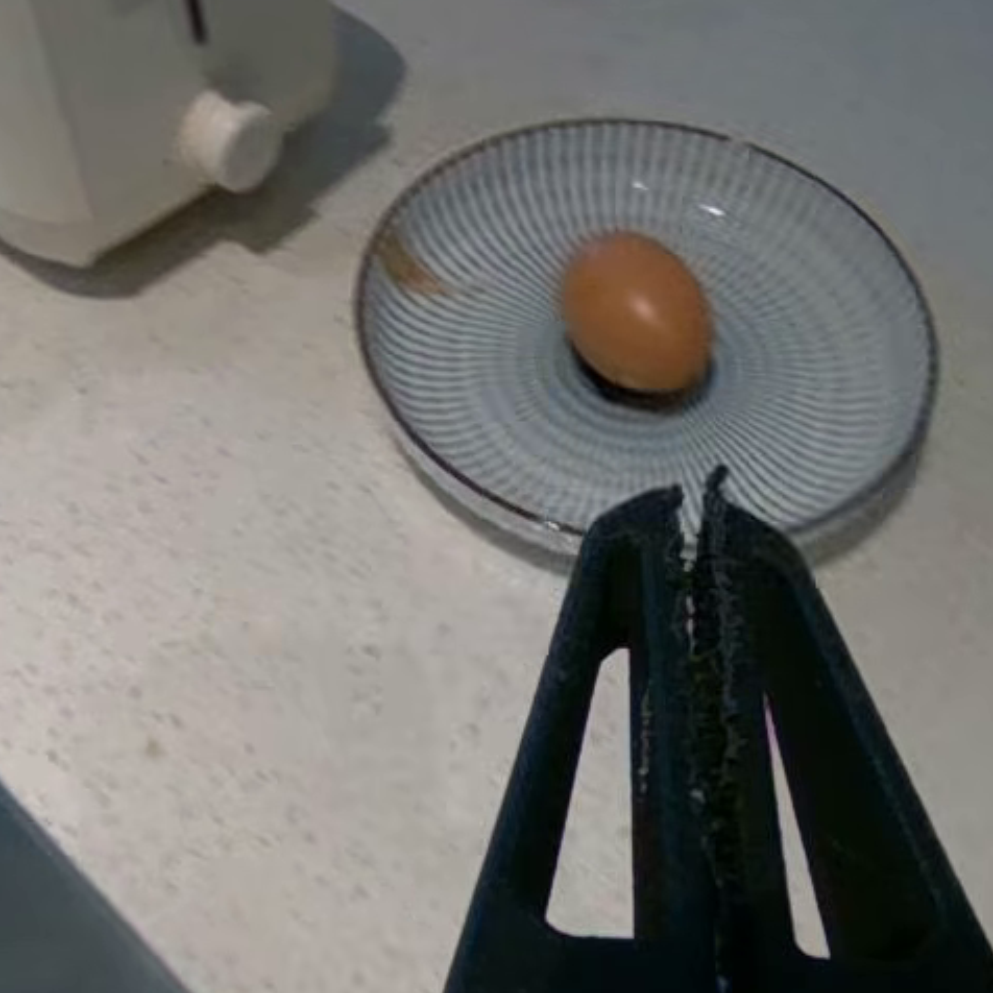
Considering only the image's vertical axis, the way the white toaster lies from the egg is up.
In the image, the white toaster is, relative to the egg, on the left.
